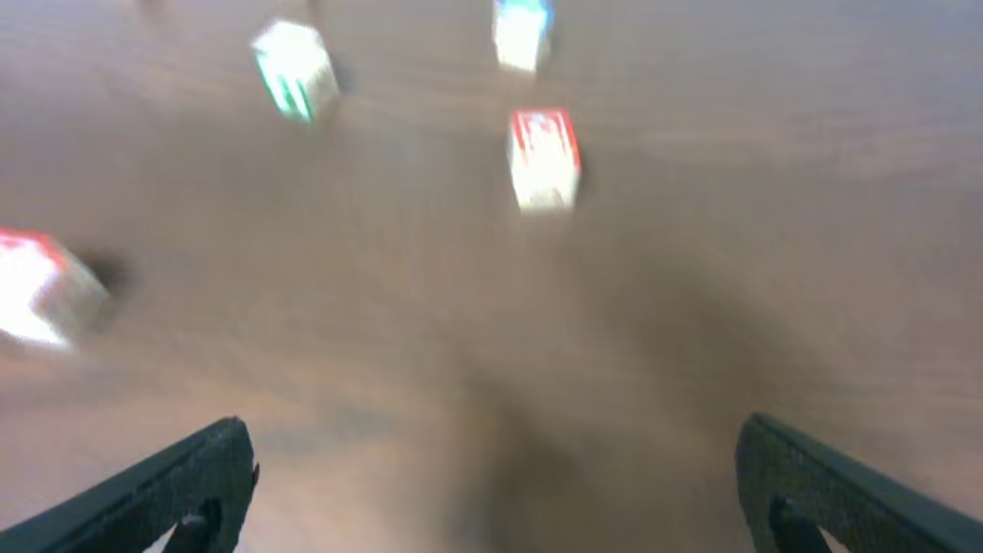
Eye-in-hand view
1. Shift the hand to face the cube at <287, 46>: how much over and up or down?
The gripper is lined up with the cube at <287, 46> once it moves 12.0cm left and 7.2cm up.
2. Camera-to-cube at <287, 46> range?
The cube at <287, 46> sits 29.5cm from the camera.
